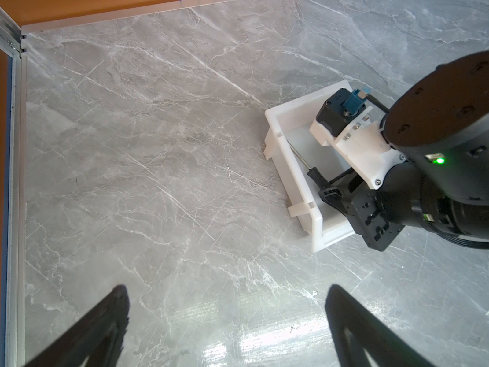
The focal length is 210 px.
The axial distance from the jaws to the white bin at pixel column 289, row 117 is 0.241 metres.
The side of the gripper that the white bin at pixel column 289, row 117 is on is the right.
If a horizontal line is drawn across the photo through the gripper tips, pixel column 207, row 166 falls above it.
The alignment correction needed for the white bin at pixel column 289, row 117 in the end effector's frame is 0.085 metres to the right and 0.029 metres up.
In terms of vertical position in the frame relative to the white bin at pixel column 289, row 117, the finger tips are further down.
